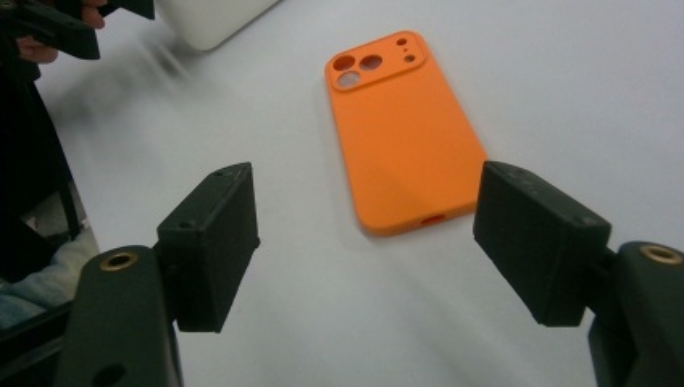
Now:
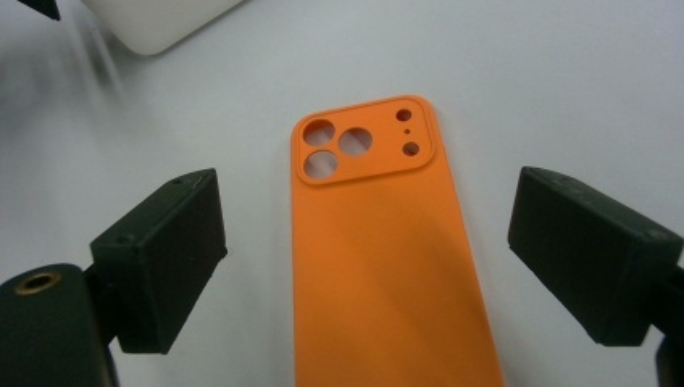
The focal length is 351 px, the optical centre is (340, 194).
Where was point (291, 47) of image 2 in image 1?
[313, 26]
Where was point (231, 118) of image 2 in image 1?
[276, 75]
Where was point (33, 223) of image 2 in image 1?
[137, 166]
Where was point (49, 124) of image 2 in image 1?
[135, 107]
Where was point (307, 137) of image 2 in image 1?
[336, 67]
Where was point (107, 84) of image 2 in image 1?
[176, 75]
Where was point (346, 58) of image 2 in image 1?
[355, 25]
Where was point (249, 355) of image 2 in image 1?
[315, 199]
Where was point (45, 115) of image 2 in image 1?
[131, 102]
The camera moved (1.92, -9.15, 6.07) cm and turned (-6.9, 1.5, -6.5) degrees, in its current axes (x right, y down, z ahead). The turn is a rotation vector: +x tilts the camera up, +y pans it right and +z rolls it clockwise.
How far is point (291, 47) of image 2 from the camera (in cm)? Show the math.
Match in image 1: (313, 26)
Lens distortion: small
Corrected for the turn = (313, 26) rotated by (6.9, -1.5, 6.5) degrees = (325, -32)
Disparity in y = -32 − 47 = -79 px
Pixels from centre = -32 − 194 = -226 px
Depth = (focal length × move down − pixels from centre × move ahead) ÷ disparity = (351 × (-9.15) − (-226) × 6.07) ÷ (-79) = (-3211.65 − (-1371.82)) ÷ (-79) = -1839.83 ÷ (-79) = 23.3 cm
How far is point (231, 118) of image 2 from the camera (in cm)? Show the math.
Match in image 1: (276, 75)
Lens distortion: small
Corrected for the turn = (276, 75) rotated by (6.9, -1.5, 6.5) degrees = (280, 17)
Disparity in y = 17 − 118 = -101 px
Pixels from centre = 17 − 194 = -177 px
Depth = (focal length × move down − pixels from centre × move ahead) ÷ disparity = (351 × (-9.15) − (-177) × 6.07) ÷ (-101) = (-3211.65 − (-1074.39)) ÷ (-101) = -2137.26 ÷ (-101) = 21.2 cm
